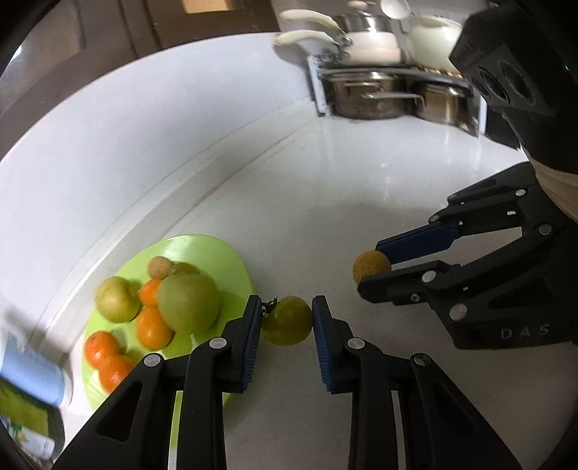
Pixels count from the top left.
From the camera, how far is the yellow-green tomato @ (288, 324), in centimeters?
11.0 cm
Does the yellow-green tomato @ (288, 324) have a width larger than 1.2 cm?
Yes
Camera distance of the lime-green plate @ (211, 255), in centimeters?
20.5 cm
